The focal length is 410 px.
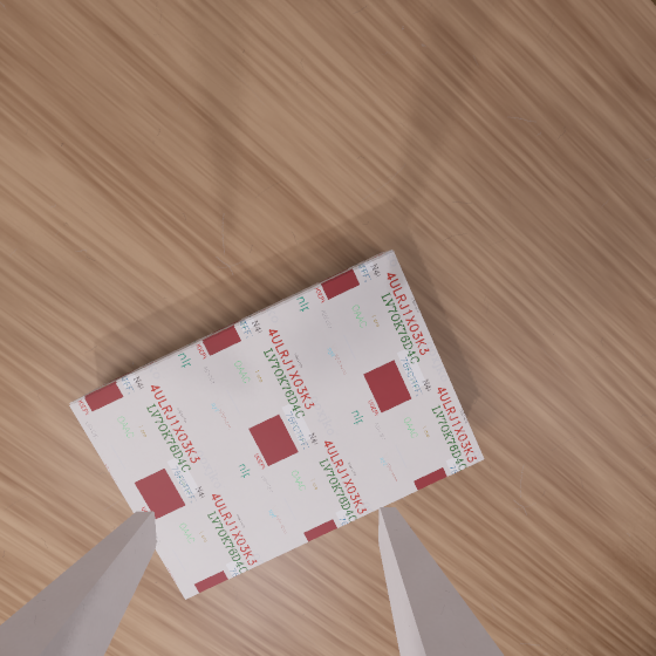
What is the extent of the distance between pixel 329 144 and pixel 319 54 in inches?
1.78

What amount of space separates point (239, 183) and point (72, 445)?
0.582ft

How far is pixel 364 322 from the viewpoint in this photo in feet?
0.671

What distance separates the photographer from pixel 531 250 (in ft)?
0.768

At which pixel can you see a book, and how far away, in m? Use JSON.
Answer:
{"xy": [282, 424], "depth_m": 0.209}

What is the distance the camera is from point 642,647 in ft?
0.902

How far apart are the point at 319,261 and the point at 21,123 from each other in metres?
0.169

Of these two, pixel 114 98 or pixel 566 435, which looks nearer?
pixel 114 98

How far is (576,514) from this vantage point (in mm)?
259

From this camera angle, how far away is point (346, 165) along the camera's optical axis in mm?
222

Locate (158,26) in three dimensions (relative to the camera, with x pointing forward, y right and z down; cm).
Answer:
(20.8, -8.6, -15.4)

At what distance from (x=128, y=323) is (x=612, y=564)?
1.106 feet

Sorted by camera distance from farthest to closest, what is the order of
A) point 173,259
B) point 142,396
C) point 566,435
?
point 566,435
point 173,259
point 142,396

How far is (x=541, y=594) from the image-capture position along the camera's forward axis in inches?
10.44

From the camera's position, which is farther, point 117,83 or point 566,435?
point 566,435

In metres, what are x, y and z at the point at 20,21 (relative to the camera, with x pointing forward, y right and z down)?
(0.204, -0.154, -0.154)

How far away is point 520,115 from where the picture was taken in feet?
0.733

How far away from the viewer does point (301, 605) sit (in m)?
0.257
